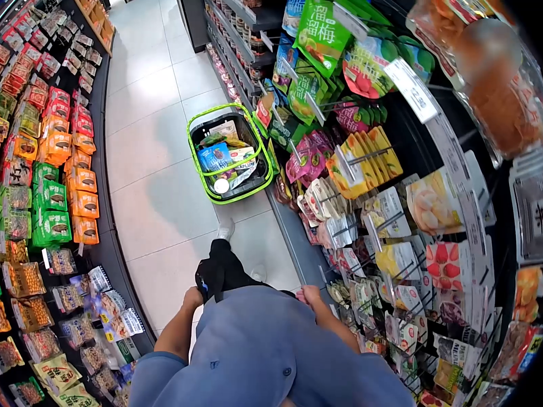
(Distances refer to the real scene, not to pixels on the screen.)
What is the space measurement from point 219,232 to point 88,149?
128.8cm

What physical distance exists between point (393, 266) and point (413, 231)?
145 mm

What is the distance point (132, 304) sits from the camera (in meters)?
1.104

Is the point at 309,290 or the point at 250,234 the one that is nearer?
the point at 309,290

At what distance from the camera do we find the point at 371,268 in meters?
0.996

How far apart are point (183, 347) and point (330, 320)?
0.386 m

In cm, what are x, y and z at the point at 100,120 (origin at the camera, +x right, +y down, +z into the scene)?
(-153.0, -76.8, 131.0)

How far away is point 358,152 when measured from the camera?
0.576 metres

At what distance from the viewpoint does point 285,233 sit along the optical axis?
4.373 feet

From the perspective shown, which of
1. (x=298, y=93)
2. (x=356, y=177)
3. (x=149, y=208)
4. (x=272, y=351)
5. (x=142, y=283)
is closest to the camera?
(x=272, y=351)

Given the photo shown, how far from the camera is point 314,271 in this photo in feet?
4.261

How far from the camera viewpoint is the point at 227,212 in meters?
1.414

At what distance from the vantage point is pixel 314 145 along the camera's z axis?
34.83 inches

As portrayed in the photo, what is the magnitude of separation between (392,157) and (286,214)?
82.7 centimetres

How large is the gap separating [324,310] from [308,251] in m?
0.771

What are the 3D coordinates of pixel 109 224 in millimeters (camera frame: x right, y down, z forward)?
(-1188, 156, 1196)

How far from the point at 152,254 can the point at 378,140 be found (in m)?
1.518

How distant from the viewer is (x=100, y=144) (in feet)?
4.221

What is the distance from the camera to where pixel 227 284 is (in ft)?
2.106

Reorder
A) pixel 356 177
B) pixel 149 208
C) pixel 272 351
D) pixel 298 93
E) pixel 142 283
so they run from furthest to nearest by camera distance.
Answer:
pixel 149 208
pixel 142 283
pixel 298 93
pixel 356 177
pixel 272 351

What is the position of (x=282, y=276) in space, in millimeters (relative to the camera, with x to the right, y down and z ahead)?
(87, 513, 1411)

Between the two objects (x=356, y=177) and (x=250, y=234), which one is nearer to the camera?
(x=356, y=177)

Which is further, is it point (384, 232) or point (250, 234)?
point (250, 234)
